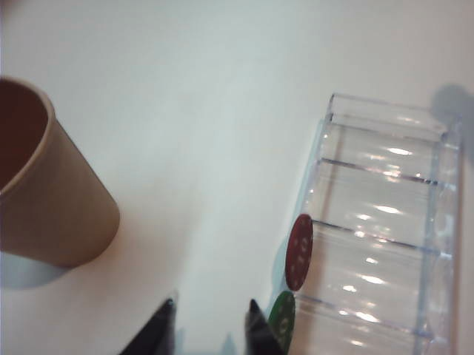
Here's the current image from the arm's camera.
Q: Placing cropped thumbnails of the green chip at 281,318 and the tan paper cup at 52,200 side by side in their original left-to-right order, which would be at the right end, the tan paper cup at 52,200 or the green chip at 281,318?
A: The green chip
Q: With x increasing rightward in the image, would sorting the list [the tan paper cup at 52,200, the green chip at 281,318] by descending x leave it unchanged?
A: No
